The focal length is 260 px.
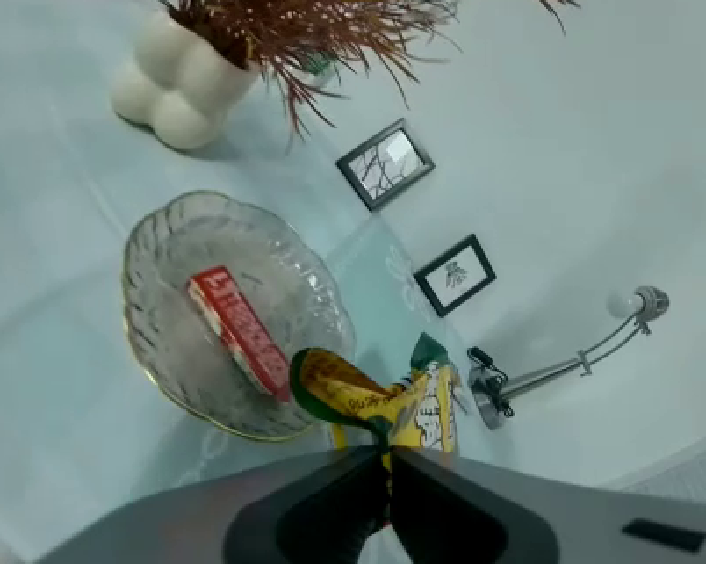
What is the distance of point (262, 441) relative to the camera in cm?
12.9

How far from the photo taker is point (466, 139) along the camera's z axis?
1.515ft

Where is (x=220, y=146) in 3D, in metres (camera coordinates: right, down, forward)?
(-0.126, -0.130, 0.235)

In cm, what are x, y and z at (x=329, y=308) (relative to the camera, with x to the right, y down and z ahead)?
(-2.0, 2.1, 21.8)

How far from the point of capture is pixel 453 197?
510mm

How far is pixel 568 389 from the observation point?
582mm

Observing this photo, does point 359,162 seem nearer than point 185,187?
No

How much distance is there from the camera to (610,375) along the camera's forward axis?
0.513m

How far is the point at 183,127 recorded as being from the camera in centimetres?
16.9

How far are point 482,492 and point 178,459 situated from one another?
124mm

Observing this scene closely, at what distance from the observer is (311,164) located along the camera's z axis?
39.2 centimetres

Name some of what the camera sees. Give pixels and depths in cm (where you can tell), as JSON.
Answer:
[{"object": "glass bowl", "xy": [164, 252]}, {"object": "red wrapped bar", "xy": [237, 338], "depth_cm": 14.1}]

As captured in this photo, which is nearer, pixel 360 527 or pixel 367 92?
pixel 360 527

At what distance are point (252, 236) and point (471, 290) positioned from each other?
1.559ft

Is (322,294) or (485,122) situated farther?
(485,122)

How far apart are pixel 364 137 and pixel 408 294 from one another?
32.2 cm

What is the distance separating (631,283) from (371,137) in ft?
2.225

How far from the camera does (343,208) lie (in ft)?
1.326
